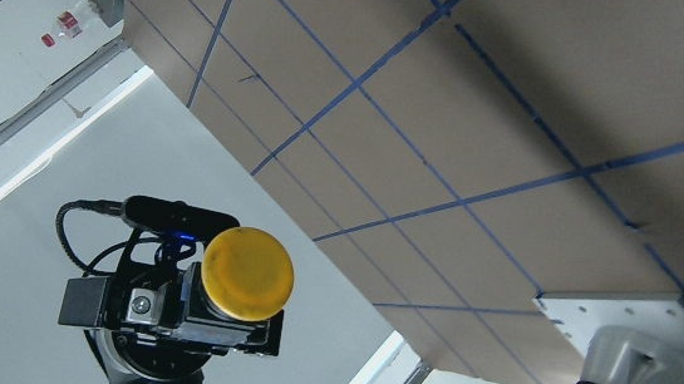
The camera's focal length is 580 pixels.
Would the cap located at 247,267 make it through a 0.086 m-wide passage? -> yes
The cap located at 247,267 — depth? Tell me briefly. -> From where the picture was taken, the cap located at 247,267 is about 0.302 m away.
